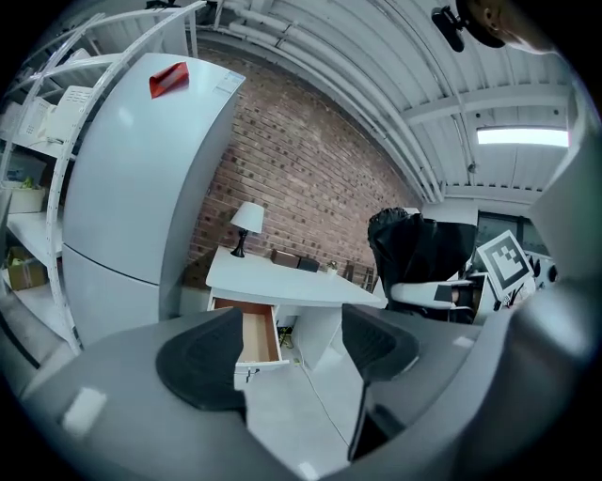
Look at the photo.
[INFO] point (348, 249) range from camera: 63.2 inches
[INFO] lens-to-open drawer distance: 23.3 inches
